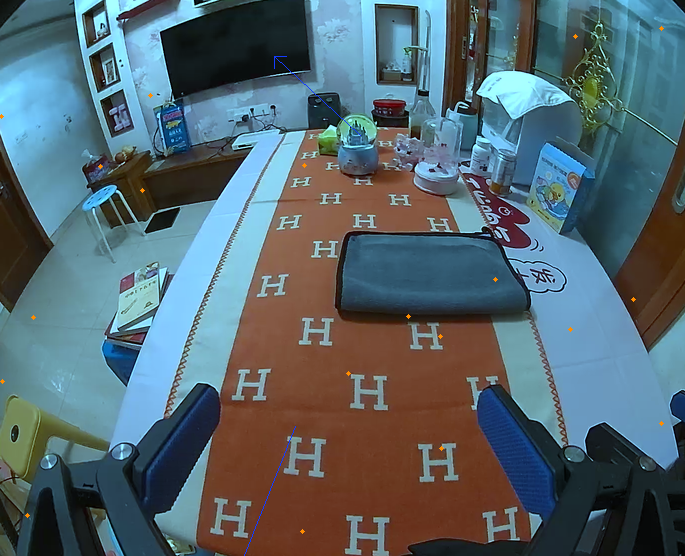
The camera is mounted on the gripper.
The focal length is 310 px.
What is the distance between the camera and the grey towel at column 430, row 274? I'd say 473 millimetres.
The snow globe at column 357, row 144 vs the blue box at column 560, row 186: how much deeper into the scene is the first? The snow globe at column 357, row 144 sits 179 millimetres further back.
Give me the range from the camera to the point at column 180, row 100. I'd estimate 1924 millimetres.
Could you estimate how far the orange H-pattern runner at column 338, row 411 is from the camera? Roughly 337 millimetres from the viewpoint.
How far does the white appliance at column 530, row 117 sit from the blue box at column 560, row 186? 189 millimetres or so.
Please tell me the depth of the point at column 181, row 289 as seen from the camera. Roughly 497 millimetres from the viewpoint.
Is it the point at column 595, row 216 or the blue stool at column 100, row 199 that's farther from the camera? The blue stool at column 100, row 199 lies farther out.
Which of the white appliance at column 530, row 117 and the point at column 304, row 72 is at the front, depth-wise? The white appliance at column 530, row 117 is in front.
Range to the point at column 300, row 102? 2039 millimetres, roughly.
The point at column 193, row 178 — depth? Roughly 2047 millimetres from the viewpoint.
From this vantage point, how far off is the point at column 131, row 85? 1690 millimetres.
